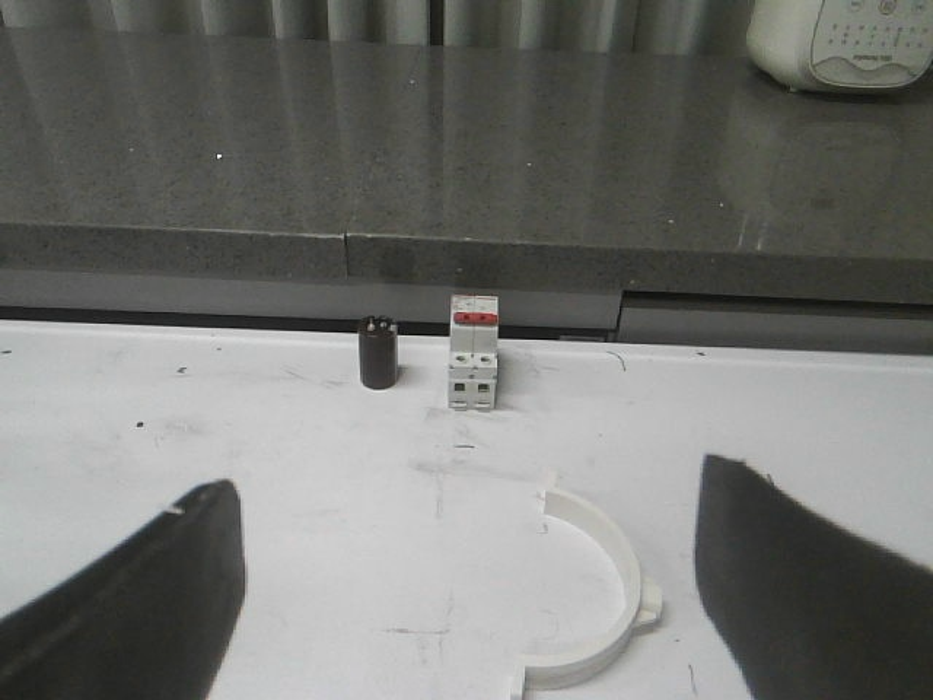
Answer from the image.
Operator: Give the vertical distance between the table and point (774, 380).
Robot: 0.0 centimeters.
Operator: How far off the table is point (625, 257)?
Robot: 8.8 centimeters.
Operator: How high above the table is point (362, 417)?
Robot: 0.0 centimeters.
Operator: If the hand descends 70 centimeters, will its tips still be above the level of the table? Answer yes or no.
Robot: No.
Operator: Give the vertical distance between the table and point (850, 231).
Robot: 9.7 centimeters.
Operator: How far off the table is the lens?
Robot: 35.4 centimeters.
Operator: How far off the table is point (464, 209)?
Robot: 9.5 centimeters.
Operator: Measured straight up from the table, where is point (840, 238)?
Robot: 9.6 centimeters.
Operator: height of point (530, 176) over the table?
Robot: 9.6 centimeters.
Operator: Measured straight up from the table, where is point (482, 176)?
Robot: 9.6 centimeters.
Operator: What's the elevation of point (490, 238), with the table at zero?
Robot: 9.6 centimeters.
